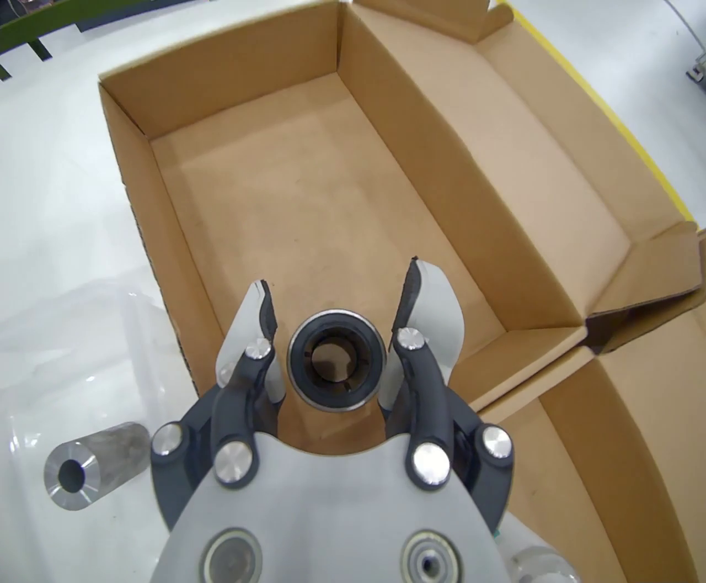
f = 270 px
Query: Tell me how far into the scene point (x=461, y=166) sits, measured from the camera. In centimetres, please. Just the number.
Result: 17.9
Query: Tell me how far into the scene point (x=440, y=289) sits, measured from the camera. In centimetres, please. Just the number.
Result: 10.2
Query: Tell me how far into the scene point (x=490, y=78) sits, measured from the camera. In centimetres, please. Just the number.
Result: 26.6
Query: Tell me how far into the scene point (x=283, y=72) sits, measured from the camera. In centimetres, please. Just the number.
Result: 24.5
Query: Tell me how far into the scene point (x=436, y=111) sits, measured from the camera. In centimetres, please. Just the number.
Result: 17.9
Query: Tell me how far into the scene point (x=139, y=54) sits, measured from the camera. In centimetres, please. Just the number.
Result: 27.9
